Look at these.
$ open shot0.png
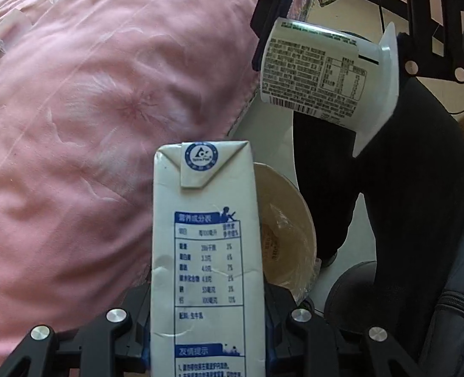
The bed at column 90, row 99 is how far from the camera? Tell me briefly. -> Roughly 17.3cm from the viewpoint.
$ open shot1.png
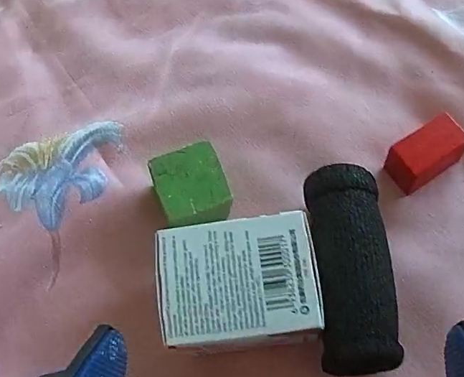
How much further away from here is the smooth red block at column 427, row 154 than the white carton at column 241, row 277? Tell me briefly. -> About 4.2cm.
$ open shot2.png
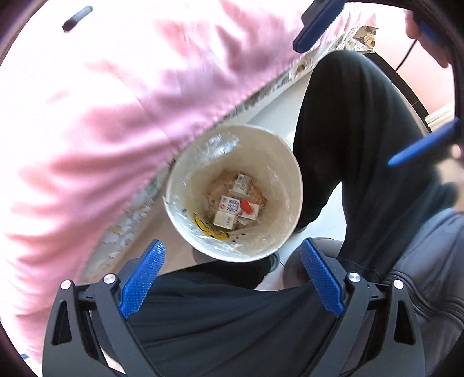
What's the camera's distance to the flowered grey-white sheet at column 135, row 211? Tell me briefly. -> Around 25.5cm.
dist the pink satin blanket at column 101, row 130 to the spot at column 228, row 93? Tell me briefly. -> That's roughly 14.6cm.
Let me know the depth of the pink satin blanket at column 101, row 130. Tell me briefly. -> 10.1cm, roughly.
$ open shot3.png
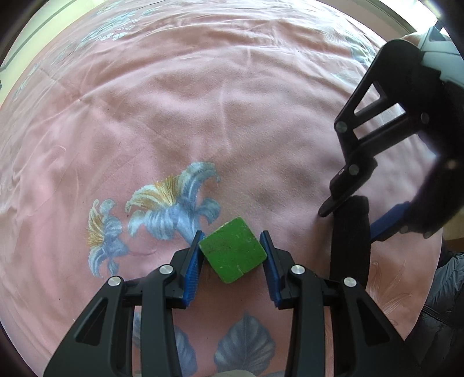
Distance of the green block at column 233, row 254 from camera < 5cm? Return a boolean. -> false
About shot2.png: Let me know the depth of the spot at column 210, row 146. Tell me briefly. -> Roughly 28.4cm from the viewpoint.
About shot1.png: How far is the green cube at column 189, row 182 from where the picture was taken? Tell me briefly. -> About 18.3cm from the camera.
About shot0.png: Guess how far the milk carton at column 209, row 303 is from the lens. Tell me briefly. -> I'd estimate 7.4cm.
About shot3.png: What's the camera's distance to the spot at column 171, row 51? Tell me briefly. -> Roughly 17.2cm.
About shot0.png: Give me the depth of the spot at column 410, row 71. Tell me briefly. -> It's 9.6cm away.
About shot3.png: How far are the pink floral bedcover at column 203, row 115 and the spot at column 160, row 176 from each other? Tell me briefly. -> Around 6.2cm, point to point.
